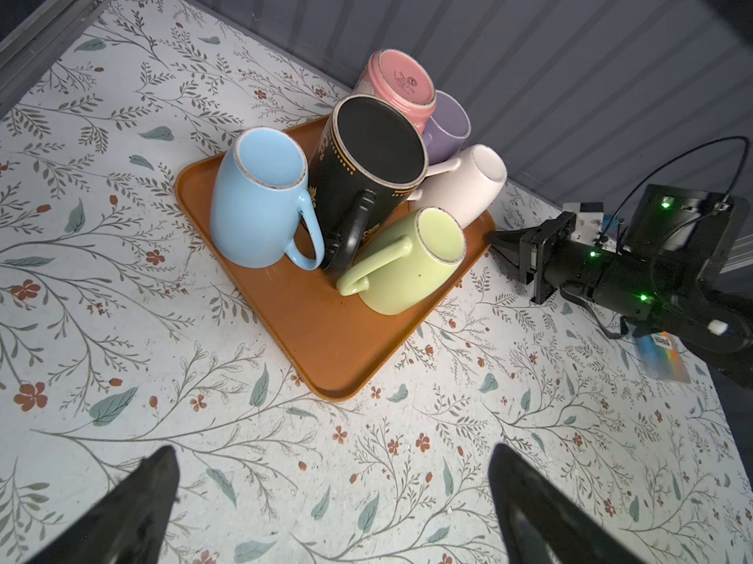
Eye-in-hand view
If the light blue mug at (262, 200) were moved halfway toward the pink mug at (394, 79), would it then be left of the pink mug at (394, 79) in the camera's view?

Yes

In the camera image, which one lacks the other on its left side: the light blue mug at (262, 200) or the yellow-green mug at (412, 255)?

The light blue mug

Plotting raw top-origin pixel (x, y) centers on a standard y-up chart, which point sits nearer the chart's bottom, the yellow-green mug at (412, 255) or the pink mug at (394, 79)?

The pink mug

